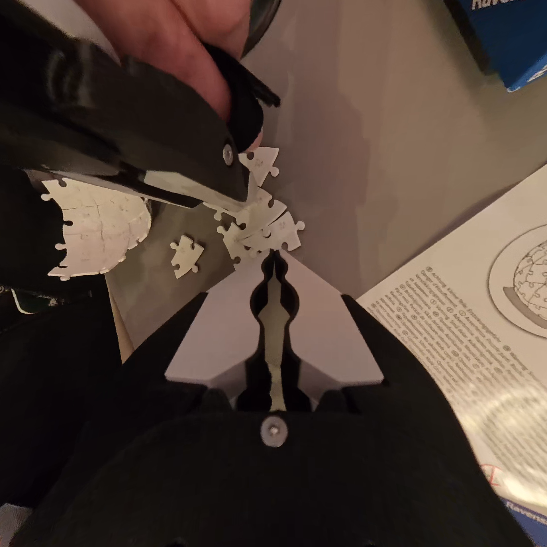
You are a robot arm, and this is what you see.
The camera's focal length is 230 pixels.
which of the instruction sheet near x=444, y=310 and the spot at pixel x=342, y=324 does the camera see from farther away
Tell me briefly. The instruction sheet near x=444, y=310, by depth.
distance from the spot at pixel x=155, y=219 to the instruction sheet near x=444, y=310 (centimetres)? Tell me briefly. About 22.5 cm, straight-line.
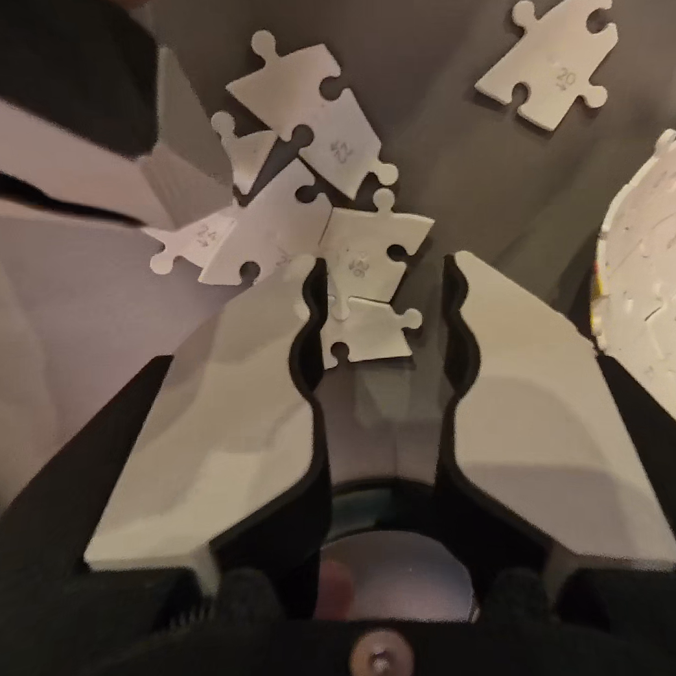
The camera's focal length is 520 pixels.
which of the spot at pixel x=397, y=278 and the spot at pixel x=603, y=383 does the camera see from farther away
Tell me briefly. The spot at pixel x=397, y=278, by depth.
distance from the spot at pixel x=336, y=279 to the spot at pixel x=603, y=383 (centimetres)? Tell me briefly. About 8.3 cm, straight-line.
